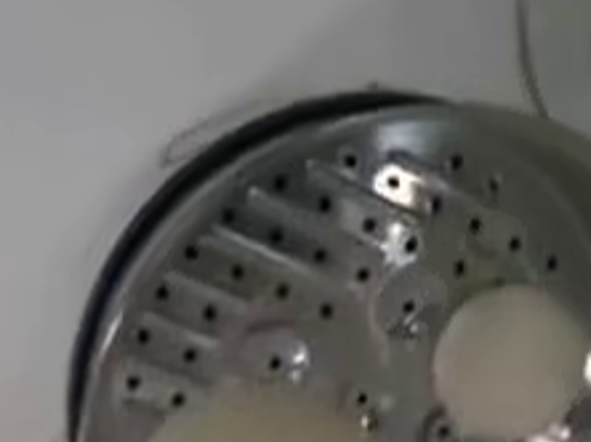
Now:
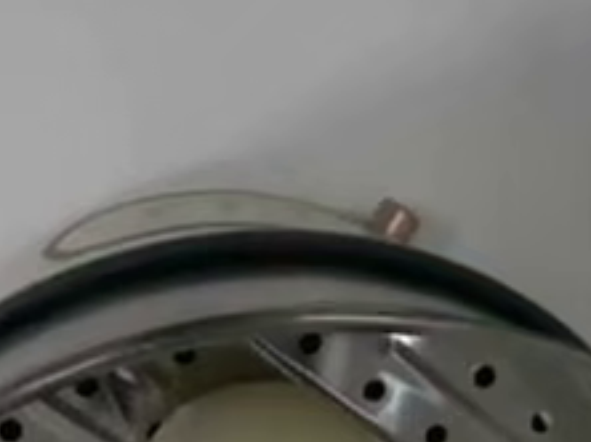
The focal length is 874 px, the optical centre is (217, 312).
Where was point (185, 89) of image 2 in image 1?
[217, 42]
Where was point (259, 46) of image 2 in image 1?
[260, 2]
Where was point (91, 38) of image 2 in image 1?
[149, 22]
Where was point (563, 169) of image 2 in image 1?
[481, 39]
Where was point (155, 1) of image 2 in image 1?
out of view
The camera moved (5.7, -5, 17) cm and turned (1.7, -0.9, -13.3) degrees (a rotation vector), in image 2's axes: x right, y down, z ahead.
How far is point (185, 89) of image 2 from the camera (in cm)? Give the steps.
Same point in image 1: (217, 42)
Lens distortion: small
Corrected for the turn = (217, 42) rotated by (-1.7, 0.9, 13.3) degrees = (289, 78)
Shift in x = 289 - 185 = 104 px
Pixels from centre = 289 - 217 = 72 px
Depth = (focal length * move right - pixels from centre * move ahead) / shift = (874 * 5.7 - 72 * 17) / 104 = (4981.8 - 1224) / 104 = 3757.8 / 104 = 36.1 cm
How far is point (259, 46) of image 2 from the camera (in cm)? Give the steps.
Same point in image 1: (260, 2)
Lens distortion: small
Corrected for the turn = (260, 2) rotated by (-1.7, 0.9, 13.3) degrees = (340, 50)
Shift in x = 340 - 259 = 81 px
Pixels from centre = 340 - 217 = 123 px
Depth = (focal length * move right - pixels from centre * move ahead) / shift = (874 * 5.7 - 123 * 17) / 81 = (4981.8 - 2091) / 81 = 2890.8 / 81 = 35.7 cm
